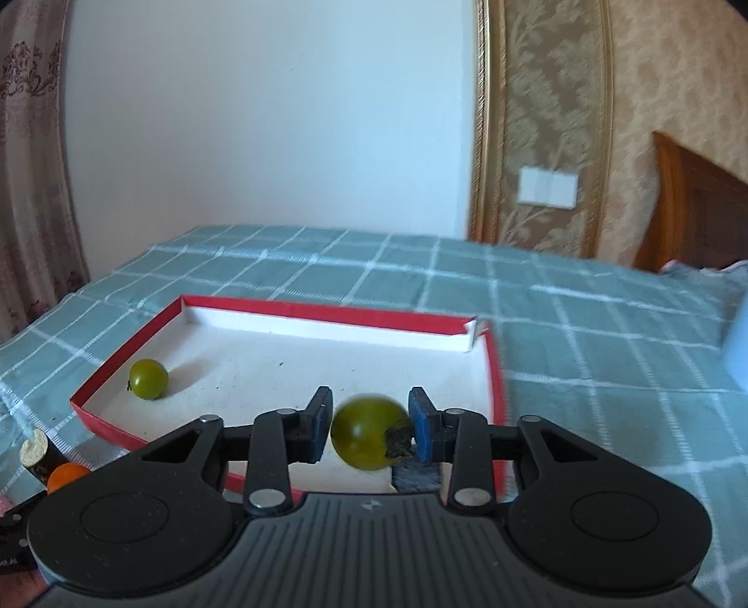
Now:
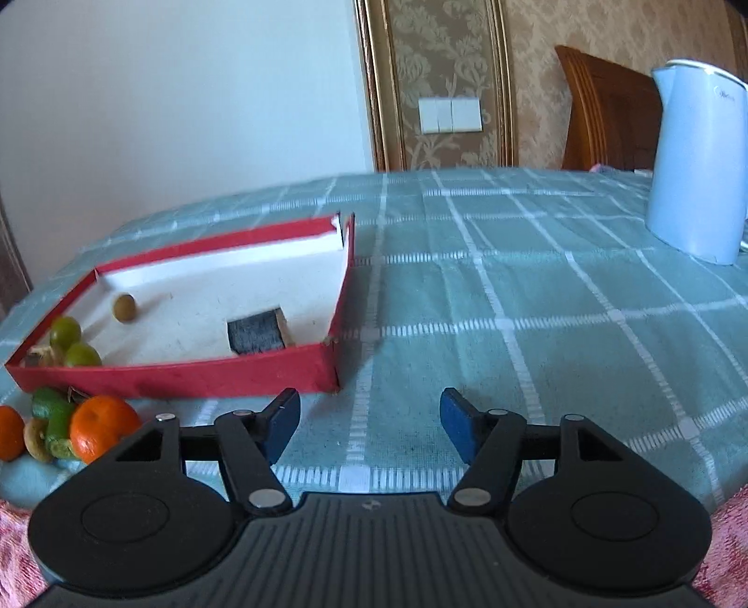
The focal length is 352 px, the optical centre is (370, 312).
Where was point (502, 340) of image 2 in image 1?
hidden
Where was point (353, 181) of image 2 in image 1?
[456, 248]
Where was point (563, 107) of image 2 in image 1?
[648, 195]
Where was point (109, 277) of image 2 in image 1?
[197, 311]
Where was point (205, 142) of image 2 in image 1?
[298, 161]
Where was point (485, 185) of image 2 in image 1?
[584, 285]
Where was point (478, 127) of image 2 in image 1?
[570, 205]
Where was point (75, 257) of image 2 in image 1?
[144, 254]
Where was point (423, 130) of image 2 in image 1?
[520, 199]
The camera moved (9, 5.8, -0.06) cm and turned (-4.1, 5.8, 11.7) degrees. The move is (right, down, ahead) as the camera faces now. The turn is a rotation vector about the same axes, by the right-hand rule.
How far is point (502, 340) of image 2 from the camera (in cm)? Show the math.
In image 1: hidden, so can't triangulate
Depth by eye ≈ 20.5 cm
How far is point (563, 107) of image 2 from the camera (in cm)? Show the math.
In image 1: (648, 195)
Lens distortion: too large to triangulate
Depth by eye ≈ 85.9 cm
